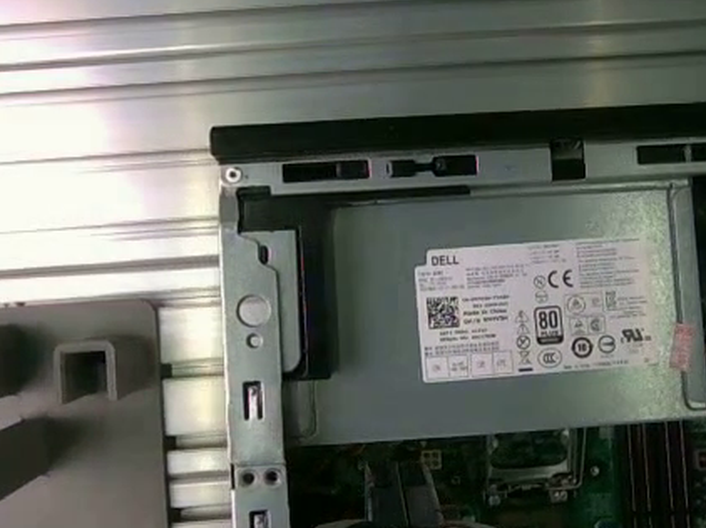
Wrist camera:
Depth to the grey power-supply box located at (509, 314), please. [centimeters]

roughly 21.4 centimeters

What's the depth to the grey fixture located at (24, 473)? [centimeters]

roughly 33.3 centimeters

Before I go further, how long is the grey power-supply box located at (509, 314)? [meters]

roughly 0.119 meters

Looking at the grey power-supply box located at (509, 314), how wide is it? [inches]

roughly 3.0 inches

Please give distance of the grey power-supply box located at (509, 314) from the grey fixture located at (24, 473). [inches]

roughly 10.5 inches

